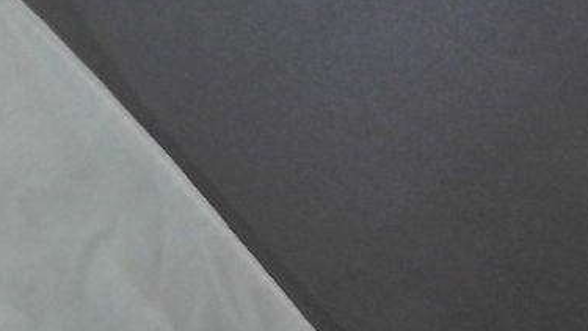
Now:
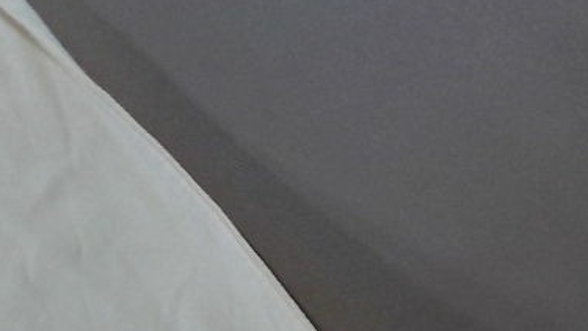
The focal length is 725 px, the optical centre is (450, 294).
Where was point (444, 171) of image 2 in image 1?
[394, 116]
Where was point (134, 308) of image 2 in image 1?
[33, 261]
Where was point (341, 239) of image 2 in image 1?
[273, 189]
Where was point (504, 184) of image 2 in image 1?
[461, 132]
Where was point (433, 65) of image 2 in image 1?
out of view
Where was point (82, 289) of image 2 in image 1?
out of view
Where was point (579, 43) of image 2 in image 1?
out of view
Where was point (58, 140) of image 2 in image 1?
out of view
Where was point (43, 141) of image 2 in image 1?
out of view
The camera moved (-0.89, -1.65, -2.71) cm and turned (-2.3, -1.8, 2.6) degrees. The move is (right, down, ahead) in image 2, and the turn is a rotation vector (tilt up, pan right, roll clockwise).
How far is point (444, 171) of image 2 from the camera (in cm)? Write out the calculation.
Same point in image 1: (394, 116)
Lens distortion: small
Corrected for the turn = (394, 116) rotated by (2.3, 1.8, -2.6) degrees = (408, 87)
Disparity in y = 87 − 171 = -84 px
Pixels from centre = 87 − 294 = -207 px
Depth = (focal length × move down − pixels from centre × move ahead) ÷ disparity = (725 × (-1.65) − (-207) × (-2.71)) ÷ (-84) = (-1196.25 − 560.97) ÷ (-84) = -1757.22 ÷ (-84) = 20.9 cm
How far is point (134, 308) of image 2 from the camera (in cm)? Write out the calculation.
Same point in image 1: (33, 261)
Lens distortion: small
Corrected for the turn = (33, 261) rotated by (2.3, 1.8, -2.6) degrees = (60, 251)
Disparity in x = 60 − 134 = -74 px
Pixels from centre = 60 − 450 = -390 px
Depth = (focal length × move right − pixels from centre × move ahead) ÷ disparity = (725 × (-0.89) − (-390) × (-2.71)) ÷ (-74) = (-645.25 − 1056.9) ÷ (-74) = -1702.15 ÷ (-74) = 23.0 cm
